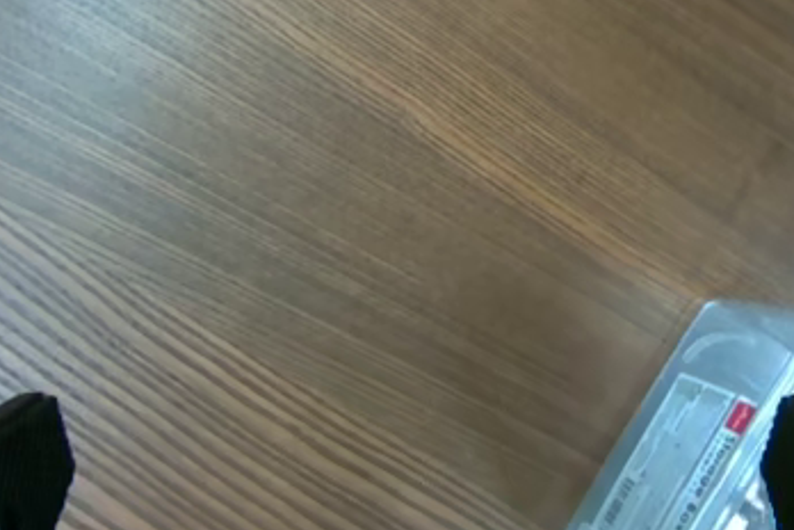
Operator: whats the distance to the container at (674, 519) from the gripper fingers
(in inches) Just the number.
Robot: 8.7
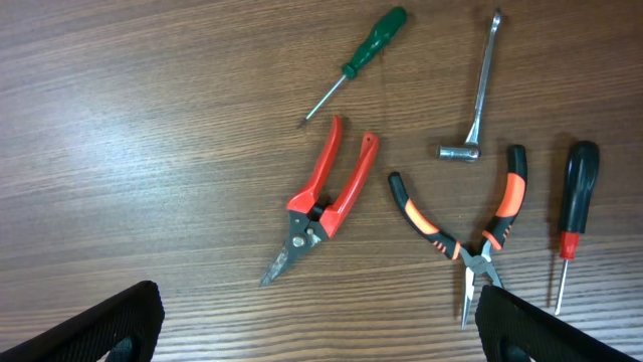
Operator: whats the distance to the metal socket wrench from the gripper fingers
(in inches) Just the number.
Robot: 9.0
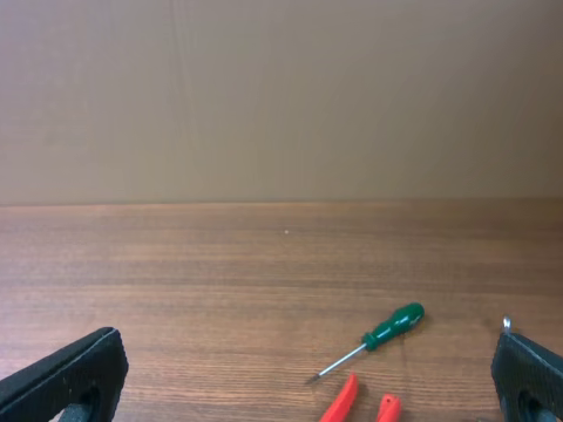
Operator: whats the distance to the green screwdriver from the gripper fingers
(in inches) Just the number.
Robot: 11.2
